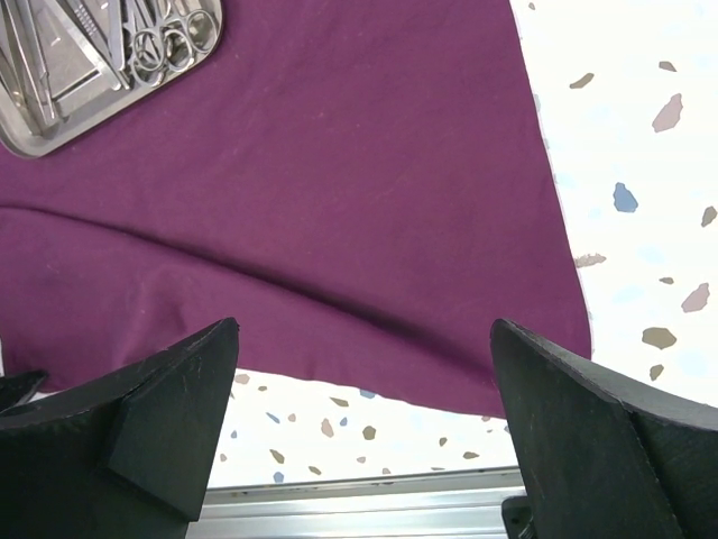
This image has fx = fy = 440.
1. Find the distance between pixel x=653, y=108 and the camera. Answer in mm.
260 mm.
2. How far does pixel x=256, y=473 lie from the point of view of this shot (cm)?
43.7 cm, roughly.
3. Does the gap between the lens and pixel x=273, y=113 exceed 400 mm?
no
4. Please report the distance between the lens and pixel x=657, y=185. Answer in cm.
27.1 cm from the camera.
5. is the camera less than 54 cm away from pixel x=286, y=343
yes
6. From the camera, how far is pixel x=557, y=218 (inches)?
The depth is 11.5 in.
